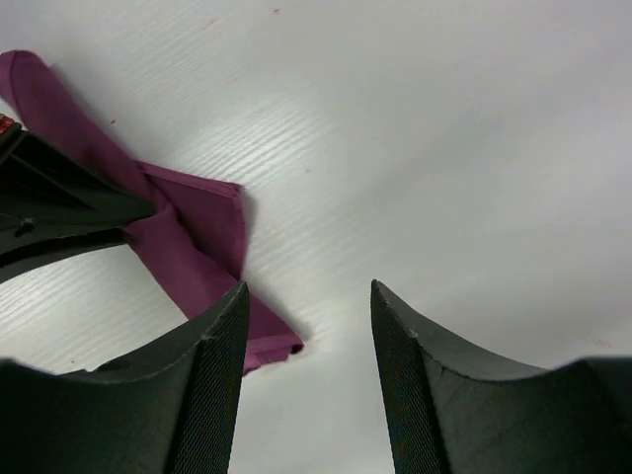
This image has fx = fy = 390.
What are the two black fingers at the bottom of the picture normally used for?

They are normally used for gripping and picking things up.

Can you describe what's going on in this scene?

A dark red, crumpled cloth lies on a pale surface, and a black gripper-like tool reaches in from the left and touches it. Two black gripper fingers stand apart at the bottom of the view. The right side of the surface is mostly empty.

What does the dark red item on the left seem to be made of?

It seems to be made of soft fabric.

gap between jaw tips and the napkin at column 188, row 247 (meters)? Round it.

0.13 m

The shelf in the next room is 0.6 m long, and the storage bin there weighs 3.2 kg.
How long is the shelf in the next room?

The shelf in the next room is 0.6 m long.

